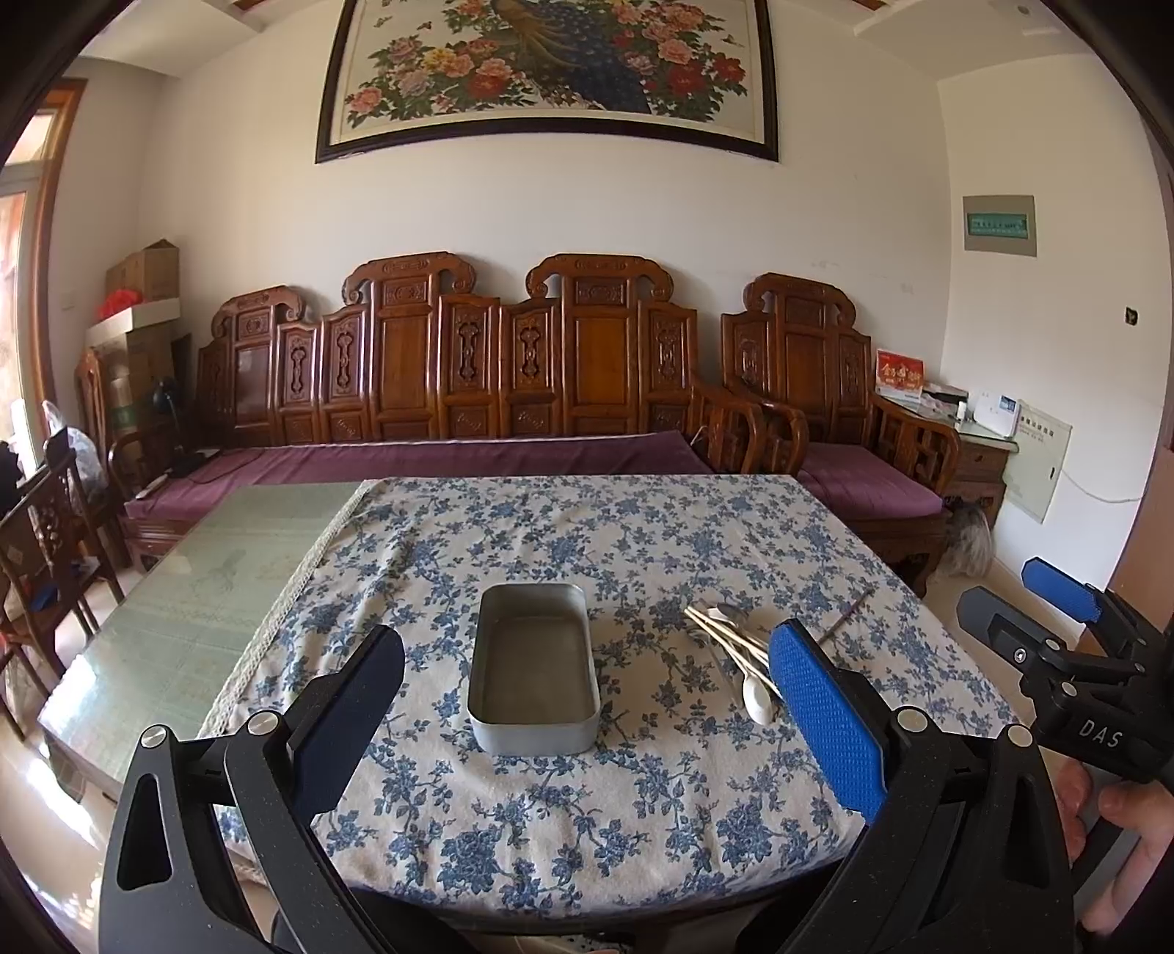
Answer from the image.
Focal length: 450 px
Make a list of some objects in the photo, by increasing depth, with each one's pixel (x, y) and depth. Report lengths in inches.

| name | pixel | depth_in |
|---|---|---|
| floral tablecloth | [680, 798] | 13.1 |
| white spoon | [759, 702] | 16.3 |
| gray metal tray | [533, 690] | 17.6 |
| wooden sofa | [419, 372] | 58.3 |
| wooden armchair | [795, 351] | 60.5 |

